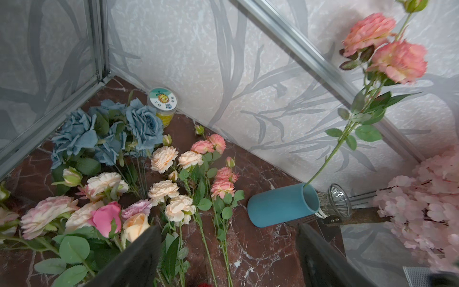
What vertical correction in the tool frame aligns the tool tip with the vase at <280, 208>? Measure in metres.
down by 0.263 m
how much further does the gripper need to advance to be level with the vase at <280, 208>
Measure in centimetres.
25.4 cm
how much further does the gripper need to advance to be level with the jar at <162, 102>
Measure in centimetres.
39.8 cm
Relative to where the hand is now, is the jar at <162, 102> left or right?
left
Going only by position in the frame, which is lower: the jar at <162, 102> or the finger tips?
the finger tips
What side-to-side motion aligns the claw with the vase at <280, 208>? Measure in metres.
right by 0.143 m
